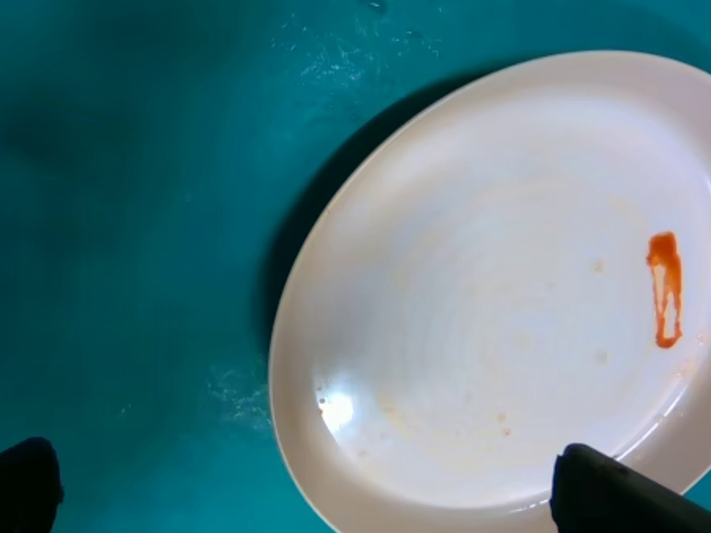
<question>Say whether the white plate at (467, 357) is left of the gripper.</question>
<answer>no</answer>
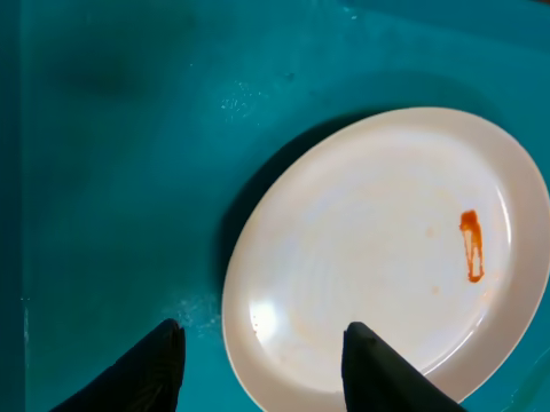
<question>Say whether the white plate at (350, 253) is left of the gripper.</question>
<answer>no</answer>
